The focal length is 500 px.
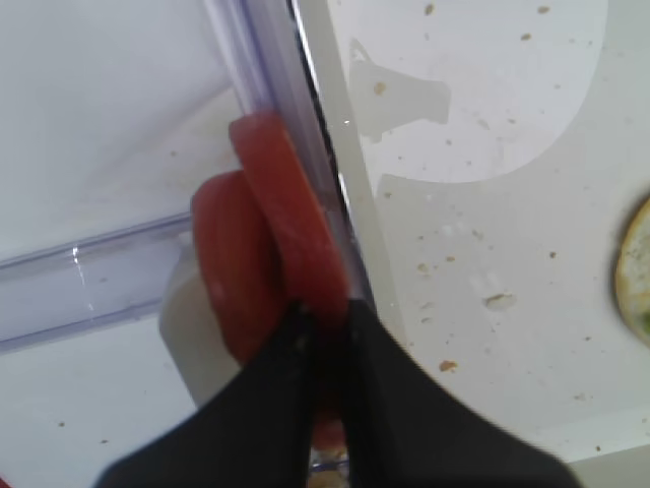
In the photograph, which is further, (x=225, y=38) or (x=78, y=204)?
(x=78, y=204)

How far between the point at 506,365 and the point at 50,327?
177 millimetres

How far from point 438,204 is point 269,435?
0.390 ft

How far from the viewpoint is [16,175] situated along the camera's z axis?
0.158 meters

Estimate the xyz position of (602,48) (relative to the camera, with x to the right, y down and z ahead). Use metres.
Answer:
(0.081, -0.051, 0.148)

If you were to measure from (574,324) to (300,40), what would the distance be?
14.8cm

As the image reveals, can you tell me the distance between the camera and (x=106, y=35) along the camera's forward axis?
0.461 feet

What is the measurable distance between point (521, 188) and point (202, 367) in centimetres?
11.5

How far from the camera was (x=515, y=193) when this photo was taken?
0.551 feet

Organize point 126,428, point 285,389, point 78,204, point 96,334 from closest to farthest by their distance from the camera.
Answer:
point 285,389, point 78,204, point 96,334, point 126,428

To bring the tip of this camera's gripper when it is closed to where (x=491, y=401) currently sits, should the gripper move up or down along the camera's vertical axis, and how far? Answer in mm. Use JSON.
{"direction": "down", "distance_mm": 48}

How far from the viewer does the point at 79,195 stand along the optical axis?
6.38 inches

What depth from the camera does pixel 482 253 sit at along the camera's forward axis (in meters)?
0.178

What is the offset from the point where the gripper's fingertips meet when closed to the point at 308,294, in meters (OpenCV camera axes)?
(-0.005, -0.012, -0.014)

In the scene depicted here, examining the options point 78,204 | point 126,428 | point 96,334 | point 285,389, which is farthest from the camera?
point 126,428

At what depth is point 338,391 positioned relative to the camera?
11.3cm

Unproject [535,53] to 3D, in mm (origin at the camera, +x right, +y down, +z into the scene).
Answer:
(62, -49, 147)

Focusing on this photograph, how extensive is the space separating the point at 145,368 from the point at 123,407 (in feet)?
0.077

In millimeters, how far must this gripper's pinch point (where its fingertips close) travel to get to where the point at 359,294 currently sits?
63

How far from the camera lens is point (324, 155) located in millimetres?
160

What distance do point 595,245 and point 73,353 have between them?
7.76 inches

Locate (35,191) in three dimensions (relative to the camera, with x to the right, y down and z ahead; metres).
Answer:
(-0.093, -0.009, 0.161)

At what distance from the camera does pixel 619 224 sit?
175mm

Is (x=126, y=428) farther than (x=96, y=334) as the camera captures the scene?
Yes

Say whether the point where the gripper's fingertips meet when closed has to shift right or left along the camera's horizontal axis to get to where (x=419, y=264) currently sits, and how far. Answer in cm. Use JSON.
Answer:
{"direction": "right", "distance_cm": 3.3}

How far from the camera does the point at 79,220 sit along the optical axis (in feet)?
0.545

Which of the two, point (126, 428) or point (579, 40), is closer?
point (579, 40)
